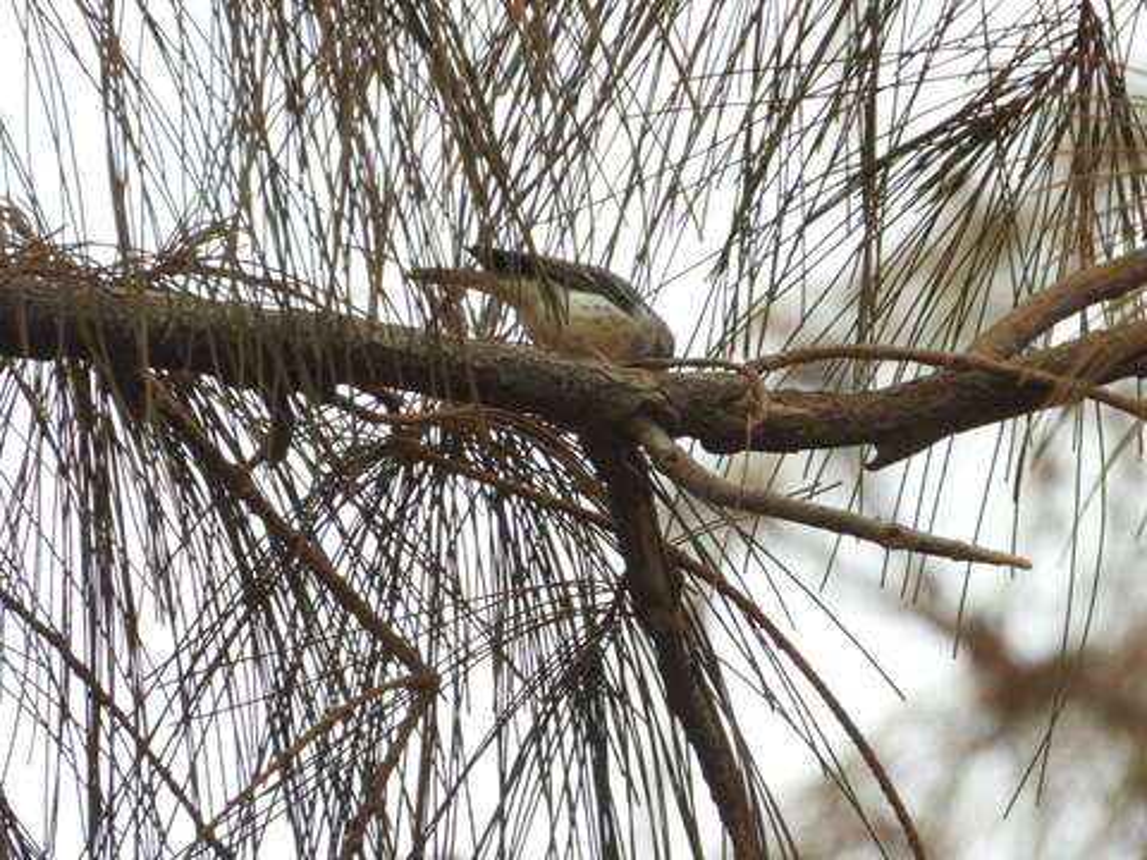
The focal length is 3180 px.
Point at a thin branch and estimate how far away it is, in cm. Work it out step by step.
Pixel: (799, 510)
Edges: (632, 433), (1028, 567)
Size in pixels = sqrt((1028 - 632)**2 + (567 - 433)**2) = 418 px
True size ~ 14.9 cm
Depth = focal length * true size / size in pixels = 3180 * 14.9 / 418 = 113.4 cm
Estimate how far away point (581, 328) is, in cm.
157.0
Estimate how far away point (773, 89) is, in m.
1.286
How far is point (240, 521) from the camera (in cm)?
129.7
